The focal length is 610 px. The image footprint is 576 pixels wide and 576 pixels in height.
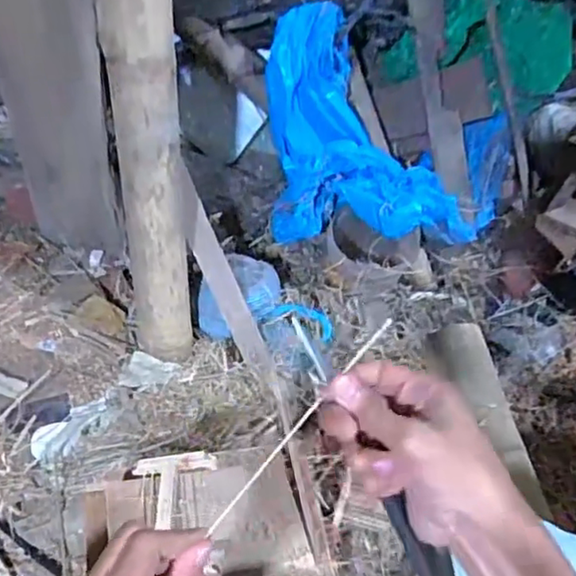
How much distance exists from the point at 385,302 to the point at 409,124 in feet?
0.973

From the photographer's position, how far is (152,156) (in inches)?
31.19

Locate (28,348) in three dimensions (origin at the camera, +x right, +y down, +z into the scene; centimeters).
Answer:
(-43.1, 10.1, 96.6)

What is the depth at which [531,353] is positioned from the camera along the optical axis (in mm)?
1001

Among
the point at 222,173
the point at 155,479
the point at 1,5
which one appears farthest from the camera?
the point at 222,173

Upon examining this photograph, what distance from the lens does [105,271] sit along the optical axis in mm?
1072

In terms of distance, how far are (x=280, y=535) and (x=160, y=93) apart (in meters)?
0.532

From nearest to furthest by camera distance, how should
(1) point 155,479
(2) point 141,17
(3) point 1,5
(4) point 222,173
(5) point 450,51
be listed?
1. (1) point 155,479
2. (2) point 141,17
3. (3) point 1,5
4. (5) point 450,51
5. (4) point 222,173

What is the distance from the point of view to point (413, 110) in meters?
1.075

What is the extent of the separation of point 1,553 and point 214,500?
0.352m

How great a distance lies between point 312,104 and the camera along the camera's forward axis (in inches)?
37.91

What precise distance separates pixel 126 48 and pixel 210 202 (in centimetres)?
42.9

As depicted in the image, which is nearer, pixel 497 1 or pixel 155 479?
pixel 155 479

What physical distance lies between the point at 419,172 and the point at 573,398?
406mm

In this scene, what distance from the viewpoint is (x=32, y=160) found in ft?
3.285

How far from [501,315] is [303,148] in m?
0.422

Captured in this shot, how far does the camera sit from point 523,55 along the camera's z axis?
3.448 ft

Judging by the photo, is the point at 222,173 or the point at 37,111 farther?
the point at 222,173

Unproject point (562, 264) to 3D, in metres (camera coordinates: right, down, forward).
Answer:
(0.451, -0.028, 1.102)

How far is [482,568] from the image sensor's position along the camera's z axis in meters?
0.319

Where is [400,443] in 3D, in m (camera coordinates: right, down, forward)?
(0.060, 0.086, 0.334)

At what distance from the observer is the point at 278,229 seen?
103.8 centimetres
